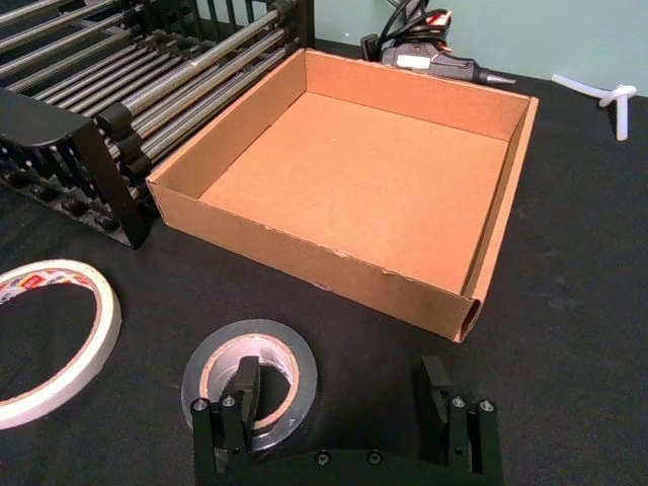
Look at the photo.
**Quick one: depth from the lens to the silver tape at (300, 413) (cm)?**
16.9 cm.

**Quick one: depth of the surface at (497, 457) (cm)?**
14.0 cm.

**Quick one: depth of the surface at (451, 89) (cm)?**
31.5 cm.

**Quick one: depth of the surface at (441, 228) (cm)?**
26.0 cm.

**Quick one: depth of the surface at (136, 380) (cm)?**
19.8 cm.

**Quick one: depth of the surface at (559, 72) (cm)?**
37.8 cm.

